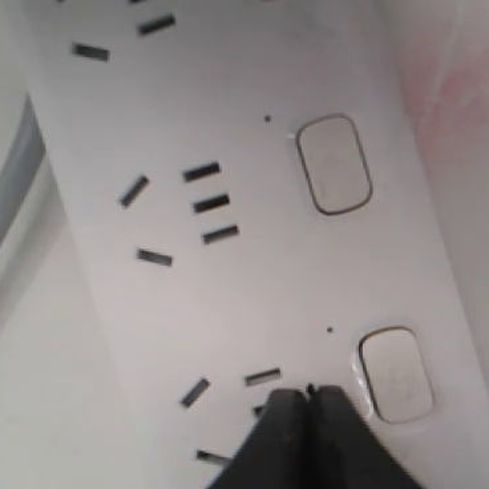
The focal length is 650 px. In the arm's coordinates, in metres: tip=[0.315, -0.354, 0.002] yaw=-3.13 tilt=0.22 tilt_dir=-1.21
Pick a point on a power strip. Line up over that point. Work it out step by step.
Power strip: pixel (238, 105)
Spot straight below the gripper: (319, 414)
Offset right in the image ≈ -0.013 m
Offset up in the image ≈ 0.064 m
Image right, in the arm's axes = (cos(yaw), sin(yaw)) = (cos(-3.13), sin(-3.13)) = (-1.000, -0.012)
Image up, in the arm's axes = (-sin(yaw), cos(yaw)) = (0.012, -1.000)
Move = offset right × image right + offset up × image up = -0.013 × (-1.000, -0.012) + 0.064 × (0.012, -1.000) = (0.014, -0.064) m
New position = tip + move = (0.315, -0.354) + (0.014, -0.064) = (0.329, -0.418) m
Length of the move = √(0.014² + (-0.064)²) = 0.066 m
Lined up before moving (within 0.02 m)? 0.066 ≥ 0.02, so no
